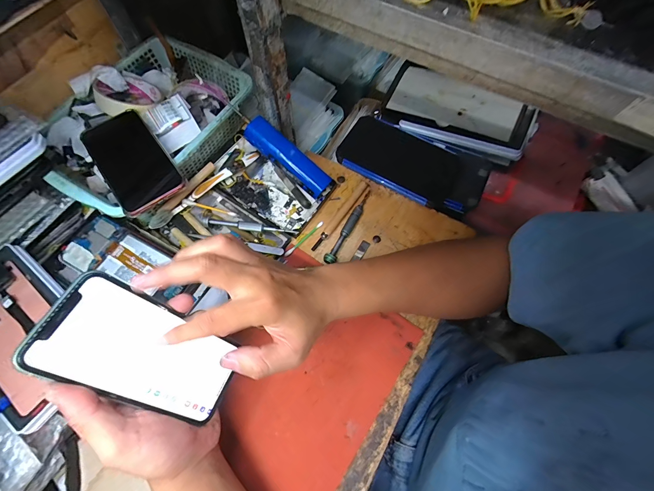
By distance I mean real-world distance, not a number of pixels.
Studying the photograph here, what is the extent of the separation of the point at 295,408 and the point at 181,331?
17.2 centimetres

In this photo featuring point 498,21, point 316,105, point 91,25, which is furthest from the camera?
point 316,105

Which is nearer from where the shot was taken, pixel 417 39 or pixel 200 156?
pixel 417 39

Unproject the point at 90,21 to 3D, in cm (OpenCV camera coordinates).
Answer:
(-29.9, -28.3, 38.3)

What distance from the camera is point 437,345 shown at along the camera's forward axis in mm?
516

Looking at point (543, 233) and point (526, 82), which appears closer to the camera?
point (526, 82)

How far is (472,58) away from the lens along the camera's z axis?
0.813 feet

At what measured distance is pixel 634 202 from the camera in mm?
461

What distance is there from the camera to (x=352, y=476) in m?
0.314

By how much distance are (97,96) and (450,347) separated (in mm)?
629

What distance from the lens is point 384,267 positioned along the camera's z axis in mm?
328

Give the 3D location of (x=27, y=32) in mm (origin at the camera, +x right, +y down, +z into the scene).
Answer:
(-334, -238, 339)

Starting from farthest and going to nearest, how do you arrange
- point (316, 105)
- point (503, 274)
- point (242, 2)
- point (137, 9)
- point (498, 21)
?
point (137, 9) → point (316, 105) → point (503, 274) → point (242, 2) → point (498, 21)

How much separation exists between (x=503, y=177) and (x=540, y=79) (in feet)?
0.843

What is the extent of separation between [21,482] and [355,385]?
311mm

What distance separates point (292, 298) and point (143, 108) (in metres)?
0.337

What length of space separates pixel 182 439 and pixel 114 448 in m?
0.046

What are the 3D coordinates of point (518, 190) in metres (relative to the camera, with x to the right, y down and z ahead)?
(0.294, -0.084, 0.465)

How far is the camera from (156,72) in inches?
18.19

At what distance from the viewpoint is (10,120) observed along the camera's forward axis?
0.312m

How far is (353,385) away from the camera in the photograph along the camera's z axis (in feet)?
1.125

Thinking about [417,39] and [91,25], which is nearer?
[417,39]

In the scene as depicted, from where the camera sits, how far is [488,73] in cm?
25.2
